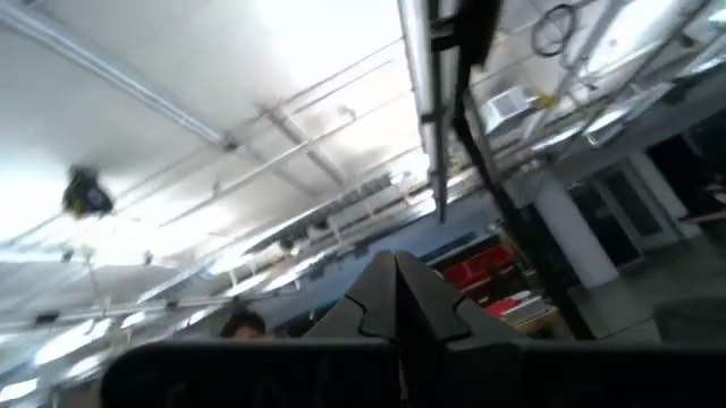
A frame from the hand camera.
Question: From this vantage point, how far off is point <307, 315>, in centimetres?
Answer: Point <307, 315> sits about 584 cm away.

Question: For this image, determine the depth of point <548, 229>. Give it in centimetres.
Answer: I'd say 644 cm.

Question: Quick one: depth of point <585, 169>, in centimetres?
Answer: 629 cm or so.

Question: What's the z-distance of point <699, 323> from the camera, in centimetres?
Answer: Approximately 146 cm.

